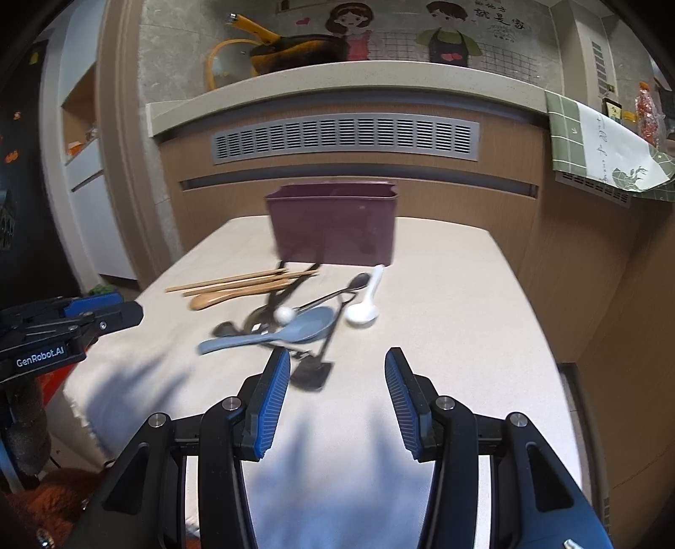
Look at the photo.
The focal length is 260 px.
Q: Which would the camera see as farther away: the white spoon at pixel <362, 313> or the dark purple utensil holder? Reply in plain English.
A: For the white spoon at pixel <362, 313> versus the dark purple utensil holder, the deeper object is the dark purple utensil holder.
Q: What's the minimum gripper opening that fits around the dark purple utensil holder? Reply in plain English.
A: Measured across, the dark purple utensil holder comes to 17.2 centimetres.
